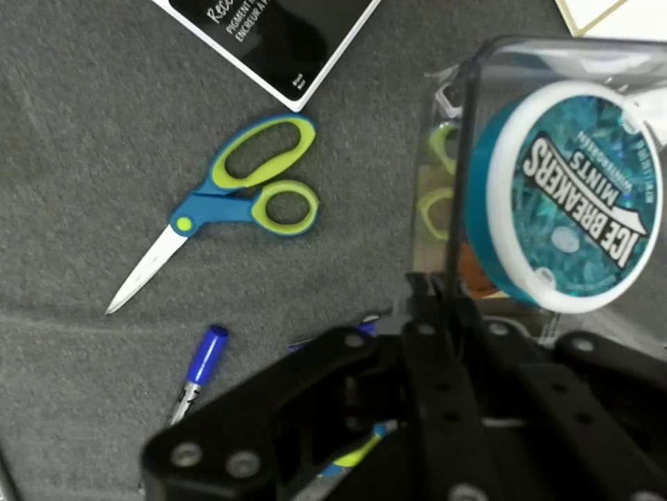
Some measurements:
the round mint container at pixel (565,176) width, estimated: 6 centimetres
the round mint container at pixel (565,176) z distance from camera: 15 centimetres
